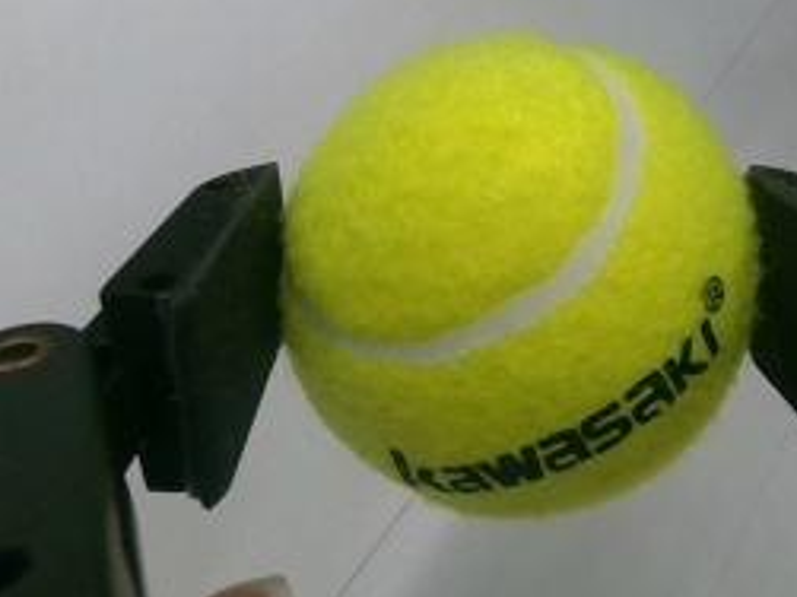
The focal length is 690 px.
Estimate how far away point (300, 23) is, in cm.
32.4
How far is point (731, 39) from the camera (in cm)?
34.6
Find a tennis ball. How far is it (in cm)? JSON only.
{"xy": [519, 277], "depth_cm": 6.4}
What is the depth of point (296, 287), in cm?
7.9
